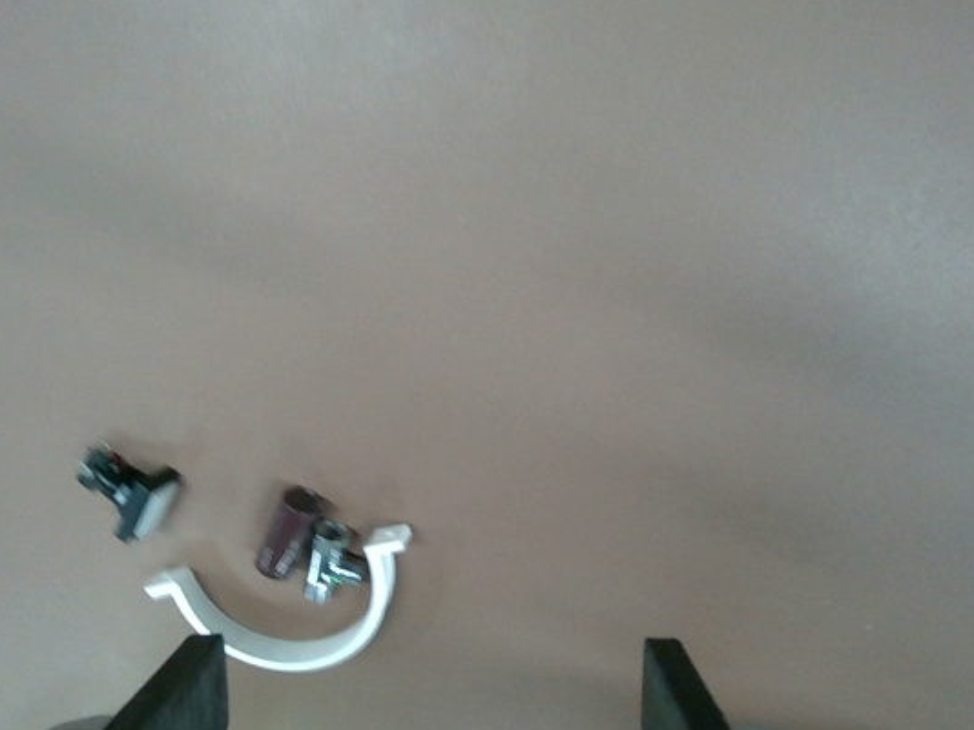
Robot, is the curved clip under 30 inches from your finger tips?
yes
